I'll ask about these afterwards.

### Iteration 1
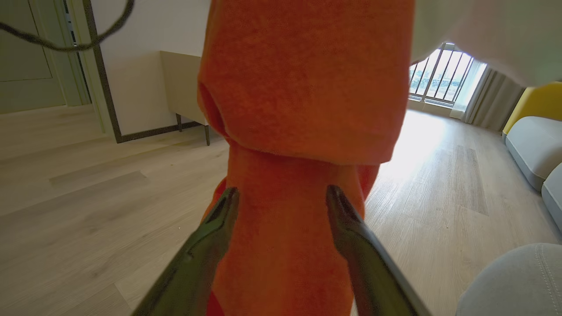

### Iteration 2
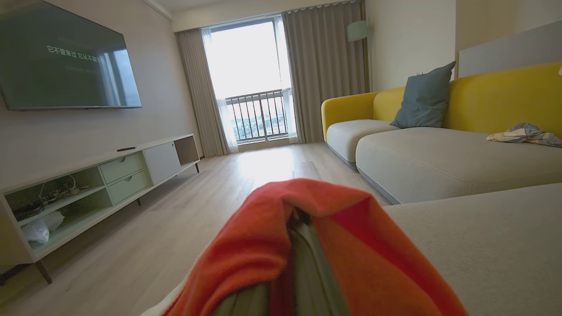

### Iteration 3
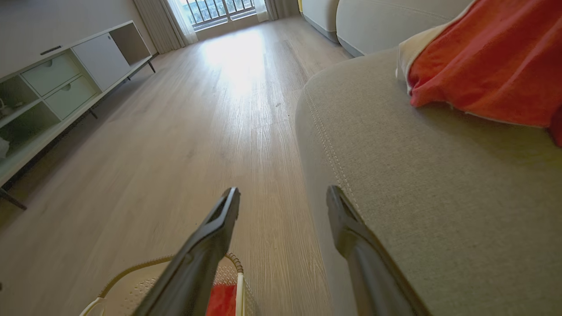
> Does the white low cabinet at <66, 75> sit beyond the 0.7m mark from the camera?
yes
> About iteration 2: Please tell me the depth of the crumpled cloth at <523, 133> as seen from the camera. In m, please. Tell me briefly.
Estimated at 0.792m.
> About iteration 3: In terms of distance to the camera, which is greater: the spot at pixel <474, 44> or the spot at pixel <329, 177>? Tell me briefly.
Farther: the spot at pixel <329, 177>
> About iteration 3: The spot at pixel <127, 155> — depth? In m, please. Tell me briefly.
I'd say 1.089m.
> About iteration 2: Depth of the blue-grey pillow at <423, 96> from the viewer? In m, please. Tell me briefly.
That's 1.462m.
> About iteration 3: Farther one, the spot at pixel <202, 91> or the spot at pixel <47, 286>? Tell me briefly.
The spot at pixel <202, 91> is further.
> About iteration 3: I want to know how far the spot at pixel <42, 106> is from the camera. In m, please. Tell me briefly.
Approximately 1.103m.
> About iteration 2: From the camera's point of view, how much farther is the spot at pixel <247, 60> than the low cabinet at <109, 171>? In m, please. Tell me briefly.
That's about 1.977m.
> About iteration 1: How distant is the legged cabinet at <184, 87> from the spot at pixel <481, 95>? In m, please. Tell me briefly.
That's roughly 3.190m.
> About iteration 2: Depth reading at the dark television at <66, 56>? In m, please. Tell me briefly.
1.378m from the camera.
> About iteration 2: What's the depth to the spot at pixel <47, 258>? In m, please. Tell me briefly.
1.226m, roughly.
